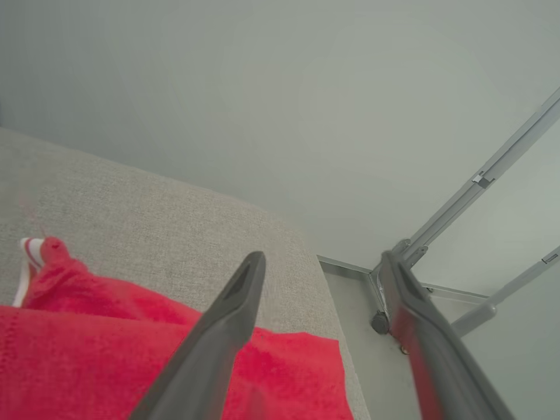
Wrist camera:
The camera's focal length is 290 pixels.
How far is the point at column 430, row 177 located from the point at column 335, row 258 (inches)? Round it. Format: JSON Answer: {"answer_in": 14}
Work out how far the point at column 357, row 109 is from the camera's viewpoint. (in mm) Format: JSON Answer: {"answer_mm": 583}
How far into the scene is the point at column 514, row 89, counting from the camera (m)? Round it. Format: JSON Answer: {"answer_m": 0.57}
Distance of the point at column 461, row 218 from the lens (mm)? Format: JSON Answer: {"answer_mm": 770}
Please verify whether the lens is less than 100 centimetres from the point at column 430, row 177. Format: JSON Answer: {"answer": true}
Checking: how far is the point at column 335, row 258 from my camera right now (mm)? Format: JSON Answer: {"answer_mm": 868}
